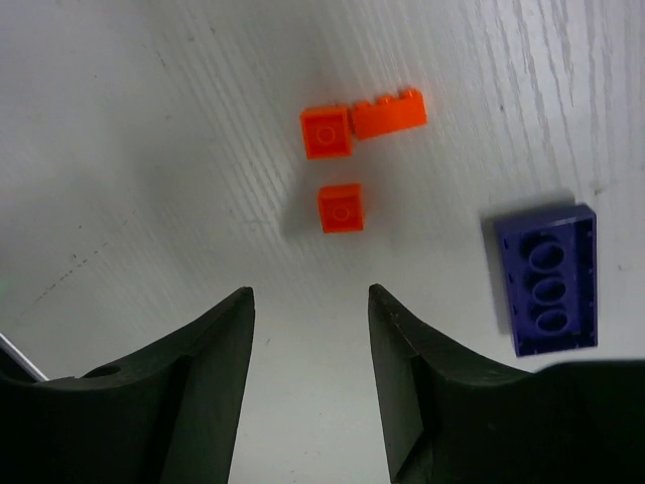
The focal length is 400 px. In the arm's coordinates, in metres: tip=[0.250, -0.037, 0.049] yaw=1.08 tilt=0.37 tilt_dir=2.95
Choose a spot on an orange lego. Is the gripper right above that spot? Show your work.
Orange lego: at (339, 202)
Spot straight below the gripper: (318, 260)
Gap right in the image ≈ 0.009 m
Gap up in the image ≈ 0.031 m
Image right, in the arm's axes = (cos(yaw), sin(yaw)) = (cos(1.08), sin(1.08)) = (0.471, 0.882)
Image up, in the arm's axes = (-sin(yaw), cos(yaw)) = (-0.882, 0.471)
Move = gap right · image right + gap up · image up = 0.009 · (0.471, 0.882) + 0.031 · (-0.882, 0.471) = (-0.023, 0.023) m
Target = tip + move = (0.250, -0.037) + (-0.023, 0.023) = (0.227, -0.014) m
Length of the move = √((-0.023)² + 0.023²) = 0.033 m
Lined up (within 0.02 m)? 0.033 ≥ 0.02, so no
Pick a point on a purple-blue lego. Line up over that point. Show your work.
Purple-blue lego: at (547, 247)
Spot straight below the gripper: (318, 260)
Gap right in the image ≈ 0.085 m
Gap up in the image ≈ 0.018 m
Image right, in the arm's axes = (cos(yaw), sin(yaw)) = (cos(1.08), sin(1.08)) = (0.471, 0.882)
Image up, in the arm's axes = (-sin(yaw), cos(yaw)) = (-0.882, 0.471)
Move = gap right · image right + gap up · image up = 0.085 · (0.471, 0.882) + 0.018 · (-0.882, 0.471) = (0.024, 0.083) m
Target = tip + move = (0.250, -0.037) + (0.024, 0.083) = (0.274, 0.046) m
Length of the move = √(0.024² + 0.083²) = 0.086 m
Lined up already (within 0.02 m)? 0.086 ≥ 0.02, so no
